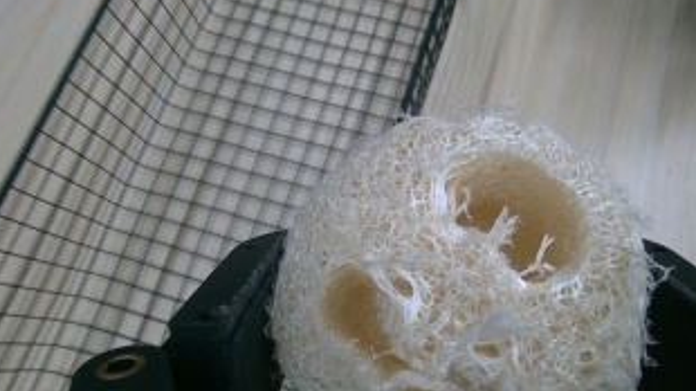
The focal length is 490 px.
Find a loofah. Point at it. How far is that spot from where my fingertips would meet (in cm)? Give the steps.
Where the fingertips would meet: at (445, 266), depth ≈ 11.4 cm
Loofah: at (461, 288), depth ≈ 7.2 cm
Ahead = object depth - fingertip depth = 7.2 - 11.4 = -4.2 cm
Right of the fingertips ≈ -0.1 cm
Down from the fingertips ≈ 0.1 cm
Distance = sqrt(ahead^2 + right^2 + down^2) = sqrt((-4.2)^2 + (-0.1)^2 + 0.1^2) = 4.2 cm
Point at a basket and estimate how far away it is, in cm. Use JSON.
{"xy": [248, 64], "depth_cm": 29.4}
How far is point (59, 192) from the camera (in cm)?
27.4
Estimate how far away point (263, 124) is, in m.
0.284
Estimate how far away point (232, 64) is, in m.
0.294
